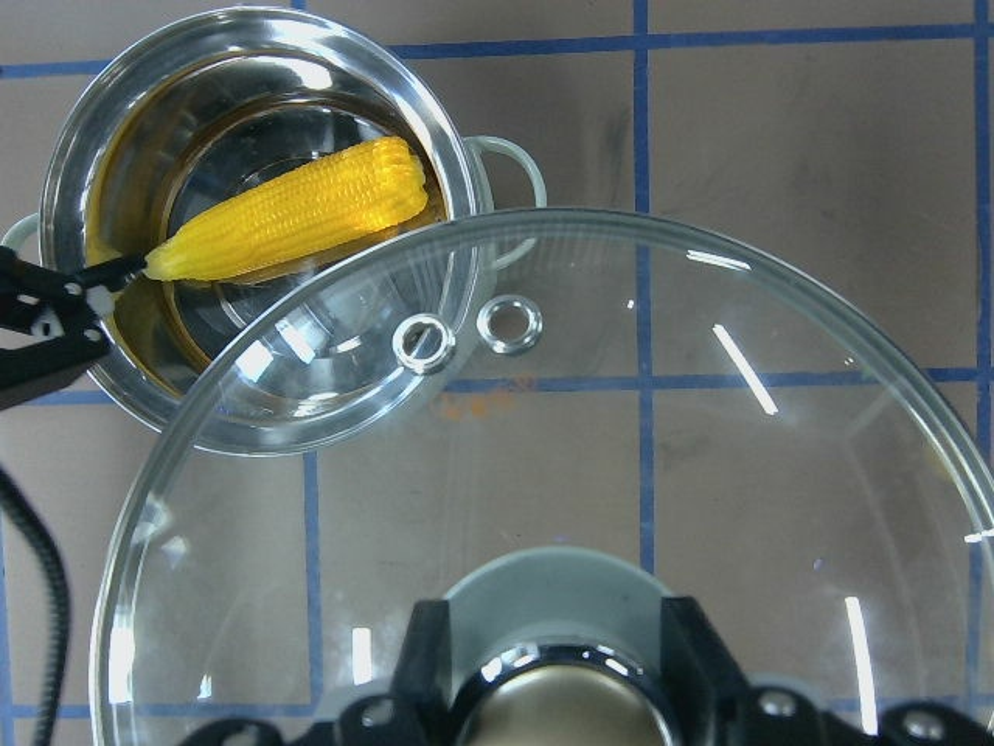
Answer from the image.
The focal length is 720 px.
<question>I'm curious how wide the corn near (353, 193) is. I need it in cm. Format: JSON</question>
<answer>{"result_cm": 4.7}</answer>
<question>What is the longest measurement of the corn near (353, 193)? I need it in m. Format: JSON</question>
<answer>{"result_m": 0.169}</answer>
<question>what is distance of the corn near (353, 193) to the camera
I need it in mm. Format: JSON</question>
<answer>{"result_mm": 418}</answer>
